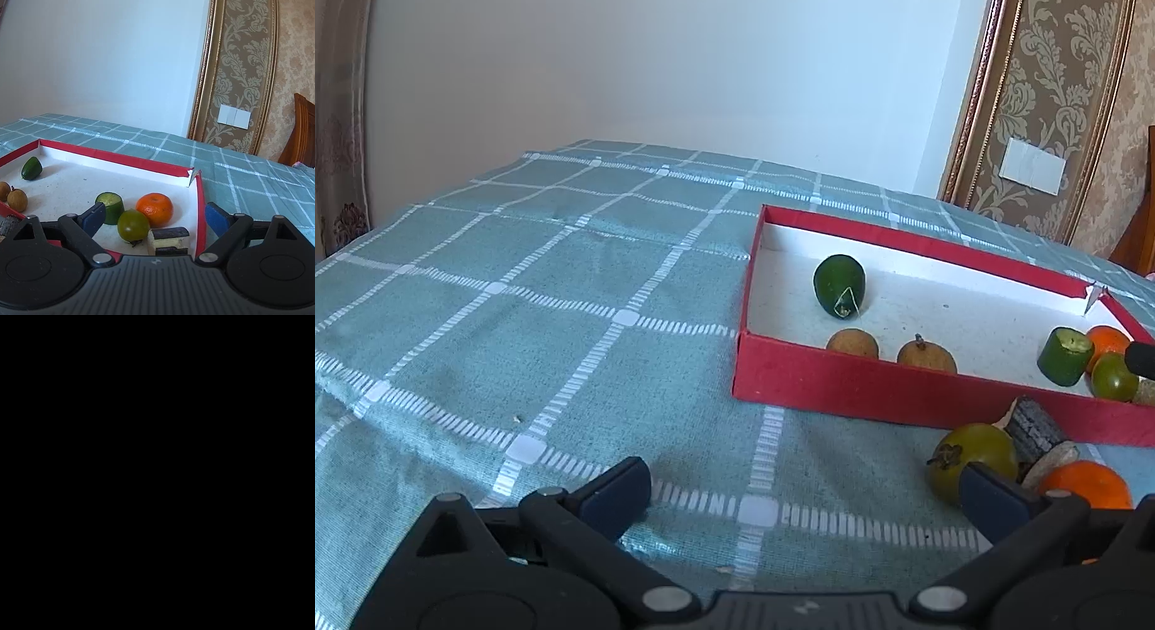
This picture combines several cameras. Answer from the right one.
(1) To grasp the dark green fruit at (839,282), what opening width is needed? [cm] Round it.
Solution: 3cm or so.
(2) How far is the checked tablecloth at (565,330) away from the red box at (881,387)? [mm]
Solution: Around 156mm, point to point.
